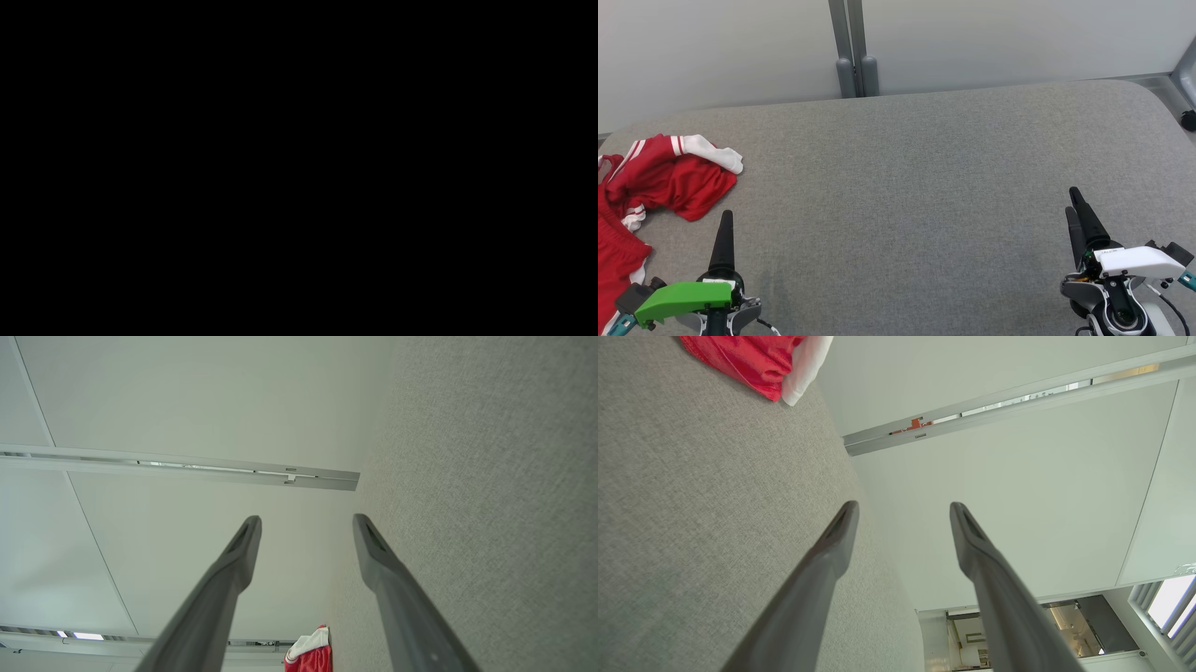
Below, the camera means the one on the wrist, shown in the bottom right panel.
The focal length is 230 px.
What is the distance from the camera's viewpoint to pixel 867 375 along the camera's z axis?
63.9 centimetres

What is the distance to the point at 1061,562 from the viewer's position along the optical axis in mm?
951

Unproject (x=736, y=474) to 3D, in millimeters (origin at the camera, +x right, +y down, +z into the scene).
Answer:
(-126, -17, 176)

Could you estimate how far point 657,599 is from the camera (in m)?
0.117

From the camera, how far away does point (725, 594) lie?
0.498 feet

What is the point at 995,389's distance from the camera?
24.93 inches

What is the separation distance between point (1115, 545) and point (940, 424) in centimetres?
88.0

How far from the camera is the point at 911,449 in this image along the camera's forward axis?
2.451 ft

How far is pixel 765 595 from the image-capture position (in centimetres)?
18.1

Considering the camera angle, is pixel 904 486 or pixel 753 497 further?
pixel 904 486

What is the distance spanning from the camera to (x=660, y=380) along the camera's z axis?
0.445 feet

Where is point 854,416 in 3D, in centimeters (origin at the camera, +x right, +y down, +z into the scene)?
(-12.9, -24.9, 70.3)

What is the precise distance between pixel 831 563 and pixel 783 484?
6.98 inches

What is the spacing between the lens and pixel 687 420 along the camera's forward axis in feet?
0.486

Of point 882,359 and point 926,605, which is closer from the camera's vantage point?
point 882,359

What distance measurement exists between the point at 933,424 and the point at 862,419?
0.220 m

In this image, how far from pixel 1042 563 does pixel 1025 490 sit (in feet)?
1.321

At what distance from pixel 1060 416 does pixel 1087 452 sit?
16.9 centimetres

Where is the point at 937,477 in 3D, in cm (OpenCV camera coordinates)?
(14.2, -6.8, 78.9)

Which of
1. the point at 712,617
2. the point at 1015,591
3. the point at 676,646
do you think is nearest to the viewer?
the point at 1015,591

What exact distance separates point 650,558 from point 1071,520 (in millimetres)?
1069

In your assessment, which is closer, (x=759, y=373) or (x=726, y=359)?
(x=726, y=359)

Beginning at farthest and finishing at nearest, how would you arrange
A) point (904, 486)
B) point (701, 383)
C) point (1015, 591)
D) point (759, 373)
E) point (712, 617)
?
point (904, 486) → point (759, 373) → point (701, 383) → point (712, 617) → point (1015, 591)
